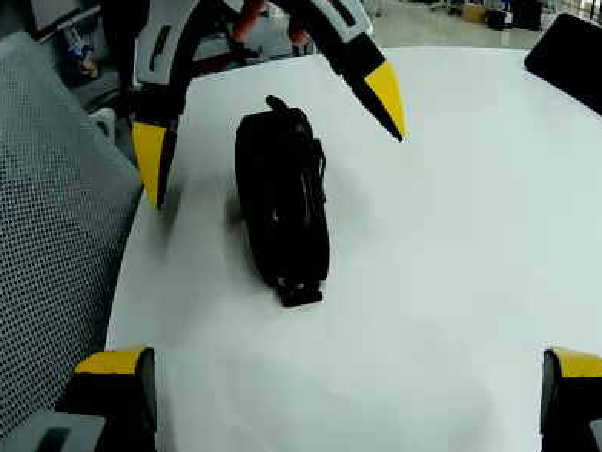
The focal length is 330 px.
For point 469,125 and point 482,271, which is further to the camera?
point 469,125

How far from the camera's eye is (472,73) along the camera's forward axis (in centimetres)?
39.6

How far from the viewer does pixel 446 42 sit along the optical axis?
2538mm

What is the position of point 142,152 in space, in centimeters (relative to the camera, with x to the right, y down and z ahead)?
(-9.0, -3.9, 16.5)

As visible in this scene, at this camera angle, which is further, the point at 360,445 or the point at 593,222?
the point at 593,222

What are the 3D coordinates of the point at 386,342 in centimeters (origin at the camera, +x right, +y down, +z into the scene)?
(4.4, 6.3, 16.3)

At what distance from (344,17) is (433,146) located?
6.47 inches

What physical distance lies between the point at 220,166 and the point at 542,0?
5.775m

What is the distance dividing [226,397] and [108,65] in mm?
1232

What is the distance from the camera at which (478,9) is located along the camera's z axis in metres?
3.047

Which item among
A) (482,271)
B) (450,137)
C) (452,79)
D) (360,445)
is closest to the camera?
(360,445)

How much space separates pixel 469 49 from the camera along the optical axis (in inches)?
18.80

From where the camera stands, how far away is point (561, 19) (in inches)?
12.95

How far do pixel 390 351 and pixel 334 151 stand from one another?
185 mm

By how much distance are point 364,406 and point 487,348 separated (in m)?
0.074

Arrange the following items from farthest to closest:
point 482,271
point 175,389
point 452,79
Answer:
point 452,79, point 482,271, point 175,389

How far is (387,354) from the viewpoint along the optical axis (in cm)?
15.9

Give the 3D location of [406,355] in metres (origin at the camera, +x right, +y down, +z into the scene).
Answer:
(0.053, 0.069, 0.156)

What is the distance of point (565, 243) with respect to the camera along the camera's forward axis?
7.14 inches

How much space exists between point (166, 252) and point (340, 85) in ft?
0.968

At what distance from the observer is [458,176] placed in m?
0.245

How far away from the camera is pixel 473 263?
187 mm

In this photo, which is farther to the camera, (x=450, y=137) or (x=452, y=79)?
(x=452, y=79)
